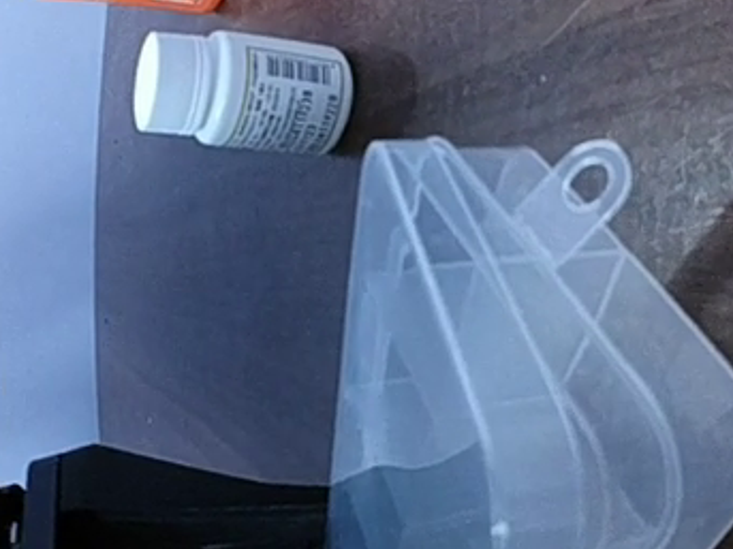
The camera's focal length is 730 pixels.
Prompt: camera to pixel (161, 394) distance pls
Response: 40.8 centimeters.

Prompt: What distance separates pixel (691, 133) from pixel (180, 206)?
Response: 29.6 centimeters.

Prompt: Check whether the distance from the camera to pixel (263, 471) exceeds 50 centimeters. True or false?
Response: False.

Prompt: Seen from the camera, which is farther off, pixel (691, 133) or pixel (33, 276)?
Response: Pixel (33, 276).

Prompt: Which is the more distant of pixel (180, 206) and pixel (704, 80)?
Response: Pixel (180, 206).

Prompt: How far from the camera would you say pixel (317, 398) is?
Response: 23.2 centimeters.

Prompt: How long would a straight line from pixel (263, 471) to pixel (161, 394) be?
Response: 15.7 centimeters.

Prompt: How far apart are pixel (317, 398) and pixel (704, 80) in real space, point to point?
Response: 15.9 centimeters.

